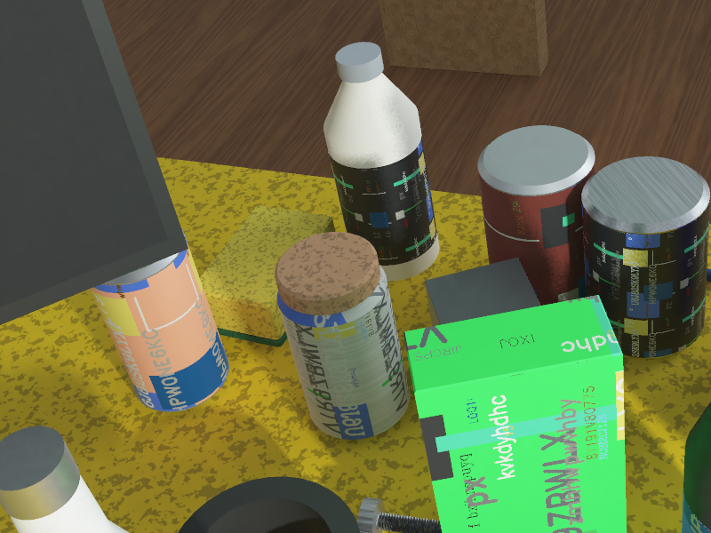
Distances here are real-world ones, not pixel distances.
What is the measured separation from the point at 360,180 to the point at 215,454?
0.20 meters

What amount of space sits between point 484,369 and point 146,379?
316 mm

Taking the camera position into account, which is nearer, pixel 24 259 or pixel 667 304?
pixel 24 259

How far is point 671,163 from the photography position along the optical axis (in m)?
0.66

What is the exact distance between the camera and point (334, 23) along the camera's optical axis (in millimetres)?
2645

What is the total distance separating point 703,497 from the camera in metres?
0.45

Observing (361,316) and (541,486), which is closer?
(541,486)

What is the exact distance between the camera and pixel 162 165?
962mm

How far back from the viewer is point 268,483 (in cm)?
60.3

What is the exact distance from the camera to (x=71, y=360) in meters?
0.78

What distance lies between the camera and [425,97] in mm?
2317

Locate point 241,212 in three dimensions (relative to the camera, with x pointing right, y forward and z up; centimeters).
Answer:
(-9.3, 88.7, 4.4)

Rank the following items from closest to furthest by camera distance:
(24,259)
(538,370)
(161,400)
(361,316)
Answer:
(538,370) < (24,259) < (361,316) < (161,400)

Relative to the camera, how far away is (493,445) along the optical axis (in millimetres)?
475

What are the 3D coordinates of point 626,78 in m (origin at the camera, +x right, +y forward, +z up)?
(0.557, 2.239, 0.387)

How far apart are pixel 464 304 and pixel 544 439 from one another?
0.20m

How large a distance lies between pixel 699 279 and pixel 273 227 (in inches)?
11.96
